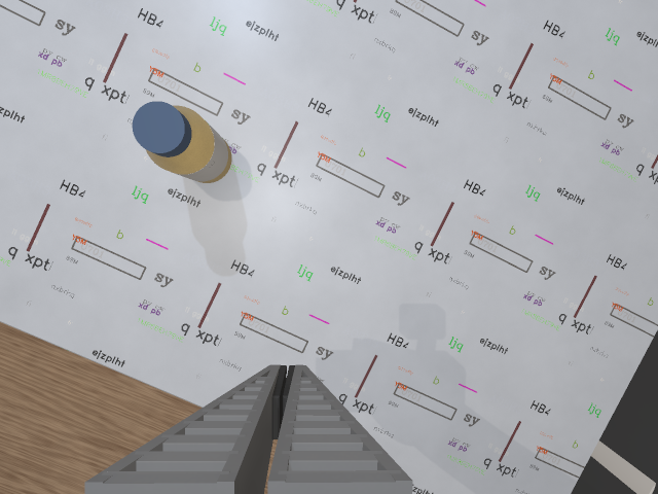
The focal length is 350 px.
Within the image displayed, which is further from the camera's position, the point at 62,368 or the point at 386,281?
the point at 62,368

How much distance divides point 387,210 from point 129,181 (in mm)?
226

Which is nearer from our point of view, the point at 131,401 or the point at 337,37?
the point at 337,37

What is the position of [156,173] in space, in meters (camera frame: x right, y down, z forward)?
(-0.148, -0.063, 0.305)

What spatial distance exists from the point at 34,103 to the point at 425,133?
332 millimetres

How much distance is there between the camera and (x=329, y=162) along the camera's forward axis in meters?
0.314

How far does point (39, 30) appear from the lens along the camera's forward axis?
0.291 meters

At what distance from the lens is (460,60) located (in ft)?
1.034

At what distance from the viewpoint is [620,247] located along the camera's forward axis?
33.8 cm

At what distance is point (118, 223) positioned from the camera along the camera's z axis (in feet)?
1.005

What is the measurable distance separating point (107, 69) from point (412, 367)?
37.3 centimetres

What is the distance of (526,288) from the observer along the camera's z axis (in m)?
0.335

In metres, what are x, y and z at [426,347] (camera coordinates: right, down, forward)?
(0.091, 0.094, 0.332)

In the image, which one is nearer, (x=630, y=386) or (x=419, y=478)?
(x=419, y=478)

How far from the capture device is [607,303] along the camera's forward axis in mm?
341

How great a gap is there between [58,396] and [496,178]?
1455 millimetres

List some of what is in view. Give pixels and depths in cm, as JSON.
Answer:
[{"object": "bottle", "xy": [181, 142], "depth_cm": 21.1}]

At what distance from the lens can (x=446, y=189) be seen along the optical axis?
323 mm
